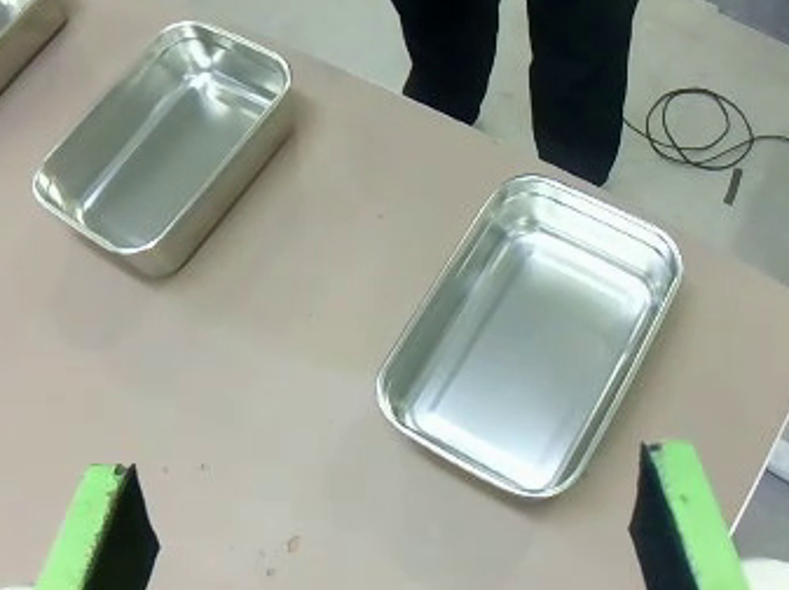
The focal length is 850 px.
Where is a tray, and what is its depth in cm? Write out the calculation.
Pixel: (509, 375)
Edge pixels: (435, 285), (629, 385)
Size in the image = √((629 - 435)² + (385 - 285)²) = 218 px
Real size ≈ 13.2 cm
Distance from the camera = focal length · real size / size in the image = 850 · 13.2 / 218 = 51.5 cm
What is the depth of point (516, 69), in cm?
175.4
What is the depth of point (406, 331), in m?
0.496
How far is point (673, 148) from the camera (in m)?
1.595
